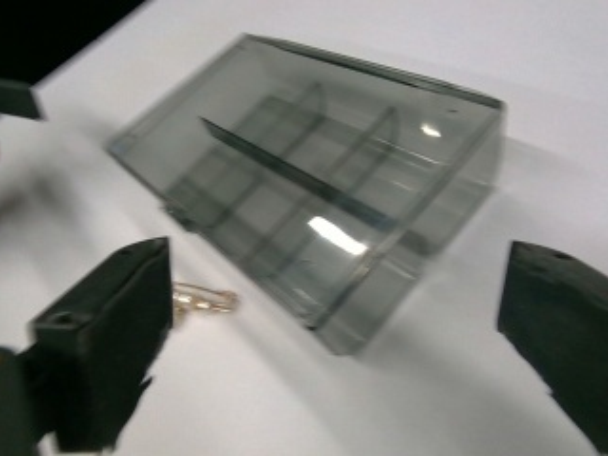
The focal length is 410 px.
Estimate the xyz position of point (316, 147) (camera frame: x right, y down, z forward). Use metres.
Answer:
(0.008, -0.052, 0.264)

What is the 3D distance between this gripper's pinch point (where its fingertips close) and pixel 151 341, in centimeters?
5.1

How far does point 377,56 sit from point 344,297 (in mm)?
211

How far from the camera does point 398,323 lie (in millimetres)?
184

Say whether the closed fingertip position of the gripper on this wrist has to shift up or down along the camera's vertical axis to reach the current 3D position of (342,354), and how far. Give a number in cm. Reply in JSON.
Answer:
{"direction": "down", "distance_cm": 4.9}

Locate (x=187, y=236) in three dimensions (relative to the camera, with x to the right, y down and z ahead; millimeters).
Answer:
(-74, 5, 259)

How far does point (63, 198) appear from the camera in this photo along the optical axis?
1.092 ft

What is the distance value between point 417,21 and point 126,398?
1.045 ft

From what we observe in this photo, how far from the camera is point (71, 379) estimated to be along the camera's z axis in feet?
0.198

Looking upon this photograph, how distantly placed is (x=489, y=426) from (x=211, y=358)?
0.414ft

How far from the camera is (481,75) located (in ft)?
0.831

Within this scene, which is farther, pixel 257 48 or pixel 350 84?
pixel 257 48

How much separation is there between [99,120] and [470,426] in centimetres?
38.8

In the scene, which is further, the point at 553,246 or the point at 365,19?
the point at 365,19

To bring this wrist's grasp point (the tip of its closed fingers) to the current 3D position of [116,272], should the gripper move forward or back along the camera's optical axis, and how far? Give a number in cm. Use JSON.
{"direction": "back", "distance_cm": 3.7}

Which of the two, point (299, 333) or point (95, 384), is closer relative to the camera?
point (95, 384)

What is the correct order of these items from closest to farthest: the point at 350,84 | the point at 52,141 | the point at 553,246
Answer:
the point at 553,246, the point at 350,84, the point at 52,141

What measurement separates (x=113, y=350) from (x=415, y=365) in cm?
13.6

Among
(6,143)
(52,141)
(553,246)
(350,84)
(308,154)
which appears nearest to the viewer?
(553,246)

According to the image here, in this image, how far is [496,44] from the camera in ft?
0.866

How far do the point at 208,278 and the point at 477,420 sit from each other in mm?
151

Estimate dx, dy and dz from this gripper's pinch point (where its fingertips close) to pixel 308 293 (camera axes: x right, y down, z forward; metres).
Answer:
(-0.004, 0.026, 0.095)

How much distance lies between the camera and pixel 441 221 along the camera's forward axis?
183mm

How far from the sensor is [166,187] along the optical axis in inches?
11.39

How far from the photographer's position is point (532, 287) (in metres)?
0.085

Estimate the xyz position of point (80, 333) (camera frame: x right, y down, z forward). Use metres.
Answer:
(-0.033, 0.015, 0.059)

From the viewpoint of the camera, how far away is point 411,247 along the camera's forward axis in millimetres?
175
